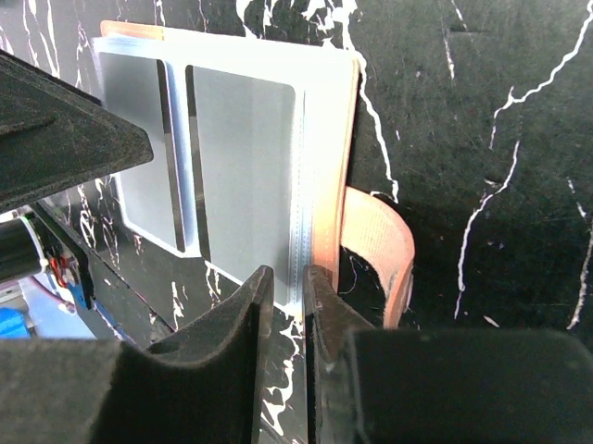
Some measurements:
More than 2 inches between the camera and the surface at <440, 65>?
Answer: Yes.
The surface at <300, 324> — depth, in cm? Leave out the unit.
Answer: 17.2
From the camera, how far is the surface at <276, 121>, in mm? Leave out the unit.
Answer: 133
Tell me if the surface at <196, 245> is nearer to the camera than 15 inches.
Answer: Yes.
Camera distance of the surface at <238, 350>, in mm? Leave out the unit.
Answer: 87
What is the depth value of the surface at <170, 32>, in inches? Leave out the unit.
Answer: 6.7
